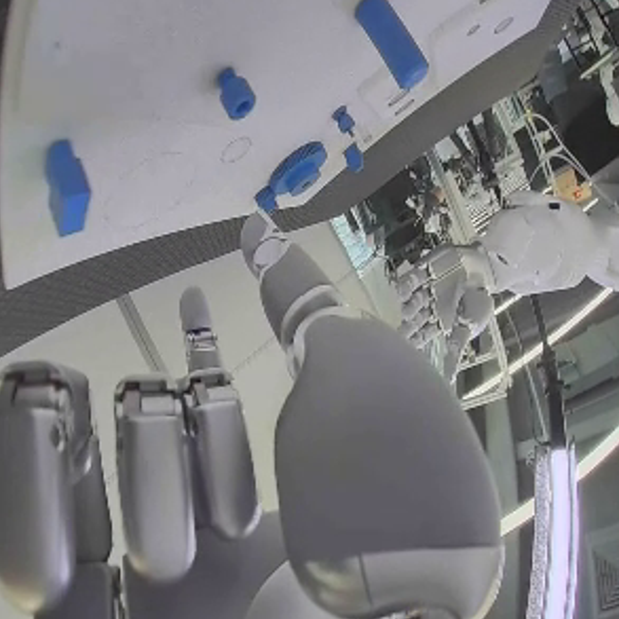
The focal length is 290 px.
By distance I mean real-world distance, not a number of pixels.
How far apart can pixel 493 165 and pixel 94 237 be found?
37.28 inches

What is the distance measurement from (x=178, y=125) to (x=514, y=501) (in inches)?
111.15

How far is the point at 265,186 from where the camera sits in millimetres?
286

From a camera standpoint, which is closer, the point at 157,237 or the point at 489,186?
the point at 157,237

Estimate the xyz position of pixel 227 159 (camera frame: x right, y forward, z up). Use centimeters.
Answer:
(-5.7, 19.2, 8.8)

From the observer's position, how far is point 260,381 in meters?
1.38

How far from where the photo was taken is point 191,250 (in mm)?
326

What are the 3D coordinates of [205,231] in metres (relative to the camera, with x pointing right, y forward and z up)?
(-0.114, 0.304, 0.072)

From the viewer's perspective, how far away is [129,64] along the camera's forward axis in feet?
0.24

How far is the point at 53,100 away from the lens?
6.3 centimetres

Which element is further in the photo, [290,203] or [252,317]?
[252,317]

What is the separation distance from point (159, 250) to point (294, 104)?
174 mm

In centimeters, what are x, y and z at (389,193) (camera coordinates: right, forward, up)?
(58.4, 199.4, 67.1)

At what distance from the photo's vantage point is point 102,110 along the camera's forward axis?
8.0cm

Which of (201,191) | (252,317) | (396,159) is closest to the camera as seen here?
(201,191)

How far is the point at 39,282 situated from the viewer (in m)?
0.14

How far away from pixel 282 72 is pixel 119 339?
3.309 feet

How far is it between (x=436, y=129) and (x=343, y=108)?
0.41 meters

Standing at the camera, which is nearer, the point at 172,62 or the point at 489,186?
the point at 172,62

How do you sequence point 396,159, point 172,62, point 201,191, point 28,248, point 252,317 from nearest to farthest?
point 172,62 < point 28,248 < point 201,191 < point 396,159 < point 252,317

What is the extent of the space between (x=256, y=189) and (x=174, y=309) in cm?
93.4

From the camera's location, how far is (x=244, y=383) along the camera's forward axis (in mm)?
1317

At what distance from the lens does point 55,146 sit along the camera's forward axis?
80 millimetres
